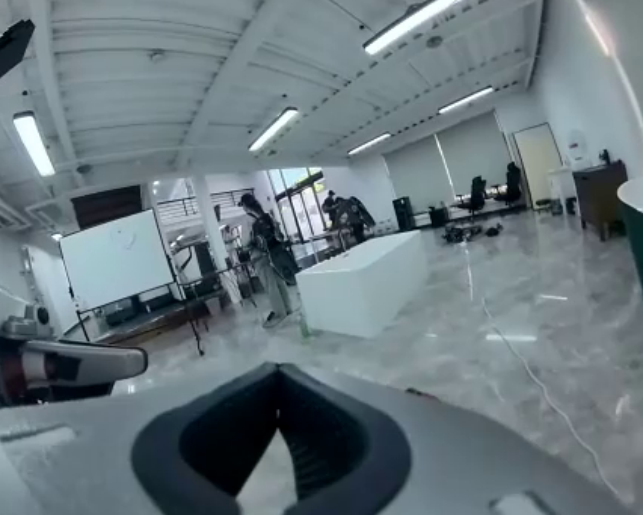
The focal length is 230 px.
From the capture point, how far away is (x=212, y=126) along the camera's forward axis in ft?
9.388

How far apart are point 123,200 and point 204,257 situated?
1.950m

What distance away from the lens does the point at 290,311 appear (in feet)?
9.264

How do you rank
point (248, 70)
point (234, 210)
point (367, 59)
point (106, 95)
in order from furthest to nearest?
1. point (234, 210)
2. point (367, 59)
3. point (248, 70)
4. point (106, 95)

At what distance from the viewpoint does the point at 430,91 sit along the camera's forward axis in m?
3.761

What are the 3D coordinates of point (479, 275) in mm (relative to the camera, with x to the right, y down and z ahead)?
(1674, 195, 2242)

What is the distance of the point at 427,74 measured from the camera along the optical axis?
319.2cm

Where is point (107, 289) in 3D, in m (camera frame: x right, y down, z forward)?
(-2.282, 0.371, 1.802)

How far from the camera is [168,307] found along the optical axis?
354.6cm

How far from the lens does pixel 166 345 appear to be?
2562mm

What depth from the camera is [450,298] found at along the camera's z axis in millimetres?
2007

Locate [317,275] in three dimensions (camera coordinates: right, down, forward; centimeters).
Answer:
(-3.1, 15.8, 198.2)

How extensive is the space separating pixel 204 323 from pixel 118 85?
10.855ft

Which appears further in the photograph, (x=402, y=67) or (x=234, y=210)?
(x=234, y=210)

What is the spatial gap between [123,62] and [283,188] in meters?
3.646

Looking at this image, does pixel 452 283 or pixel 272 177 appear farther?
pixel 272 177

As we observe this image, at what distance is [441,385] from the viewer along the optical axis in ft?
3.525

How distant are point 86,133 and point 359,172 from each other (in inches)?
198.67

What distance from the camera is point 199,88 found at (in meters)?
2.028

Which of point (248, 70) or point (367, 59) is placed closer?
point (248, 70)

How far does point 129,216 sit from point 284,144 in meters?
3.162

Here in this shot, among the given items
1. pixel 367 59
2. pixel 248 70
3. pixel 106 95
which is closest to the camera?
pixel 106 95

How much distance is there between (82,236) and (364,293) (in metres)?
2.950
